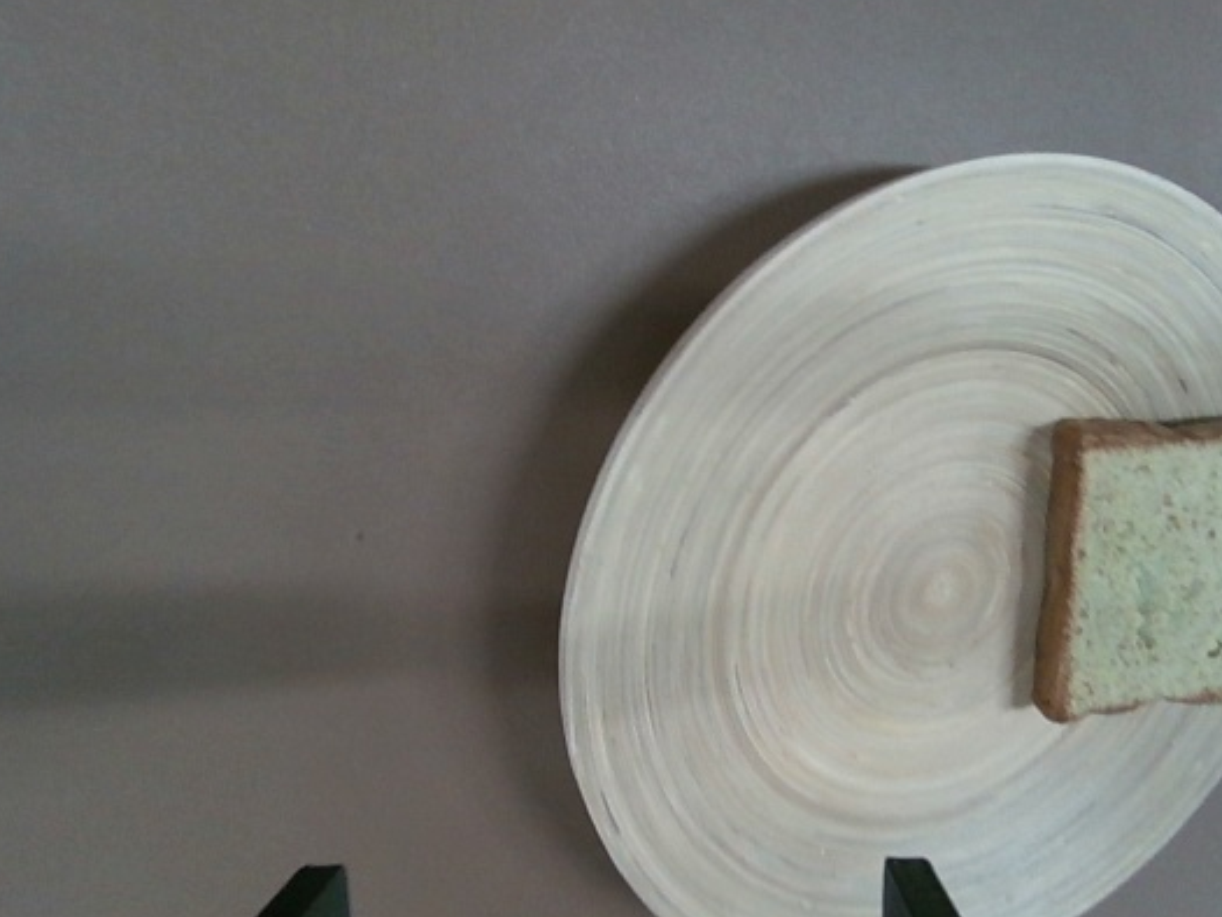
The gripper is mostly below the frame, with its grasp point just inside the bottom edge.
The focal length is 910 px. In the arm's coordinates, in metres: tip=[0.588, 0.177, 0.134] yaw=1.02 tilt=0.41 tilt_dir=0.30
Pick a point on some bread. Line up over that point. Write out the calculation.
Bread: at (1218, 566)
Where the gripper would land: (506, 590)
Offset right in the image ~ 0.249 m
Offset up in the image ~ -0.010 m (measured parallel to the ground, though from here the point appears above the landing spot)
Image right, in the arm's axes = (cos(yaw), sin(yaw)) = (cos(1.02), sin(1.02)) = (0.523, 0.852)
Image up, in the arm's axes = (-sin(yaw), cos(yaw)) = (-0.852, 0.523)
Move = offset right * image right + offset up * image up = 0.249 * (0.523, 0.852) + (-0.010) * (-0.852, 0.523) = (0.139, 0.207) m
Goal = tip + move = (0.588, 0.177) + (0.139, 0.207) = (0.727, 0.384) m
Distance to move = sqrt(0.139**2 + 0.207**2) = 0.249 m
Already lined up (within 0.02 m)? 0.249 >= 0.02, so no
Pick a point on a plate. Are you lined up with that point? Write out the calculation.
Plate: at (857, 601)
Where the gripper would land: (506, 590)
Offset right in the image ~ 0.122 m
Offset up in the image ~ -0.019 m
Image right, in the arm's axes = (cos(yaw), sin(yaw)) = (cos(1.02), sin(1.02)) = (0.523, 0.852)
Image up, in the arm's axes = (-sin(yaw), cos(yaw)) = (-0.852, 0.523)
Move = offset right * image right + offset up * image up = 0.122 * (0.523, 0.852) + (-0.019) * (-0.852, 0.523) = (0.080, 0.094) m
Goal = tip + move = (0.588, 0.177) + (0.080, 0.094) = (0.668, 0.271) m
Distance to move = sqrt(0.080**2 + 0.094**2) = 0.123 m
Lined up (within 0.02 m)? 0.123 >= 0.02, so no
